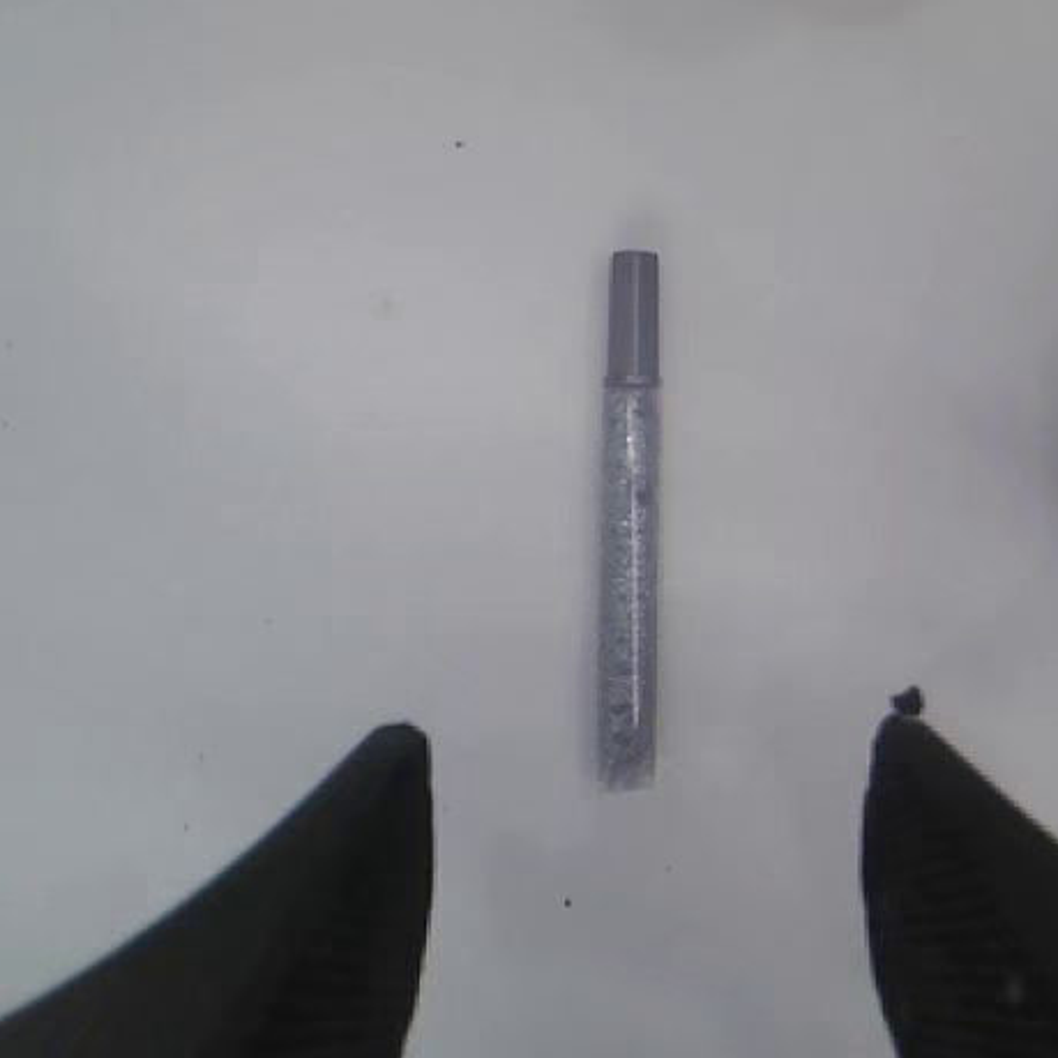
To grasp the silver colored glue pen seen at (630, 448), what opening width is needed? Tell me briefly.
Around 0.5 inches, I'd say.
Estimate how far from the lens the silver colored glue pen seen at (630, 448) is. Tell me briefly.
The silver colored glue pen seen at (630, 448) sits about 10.6 inches away.
